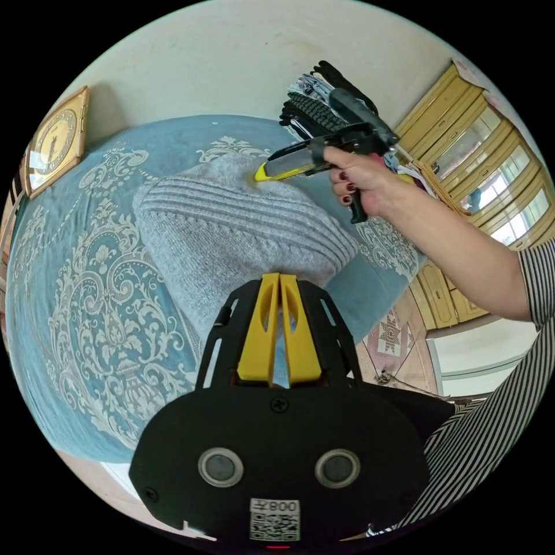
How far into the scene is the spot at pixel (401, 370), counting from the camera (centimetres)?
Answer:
Around 122 centimetres.
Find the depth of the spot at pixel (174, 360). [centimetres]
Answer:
Around 21 centimetres.
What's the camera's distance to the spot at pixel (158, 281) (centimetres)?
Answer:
Around 24 centimetres.
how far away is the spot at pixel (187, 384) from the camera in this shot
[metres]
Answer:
Around 0.20 metres.
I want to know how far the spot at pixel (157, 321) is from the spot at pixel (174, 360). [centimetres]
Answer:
Around 7 centimetres.
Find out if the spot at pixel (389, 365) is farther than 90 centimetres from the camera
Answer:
Yes.
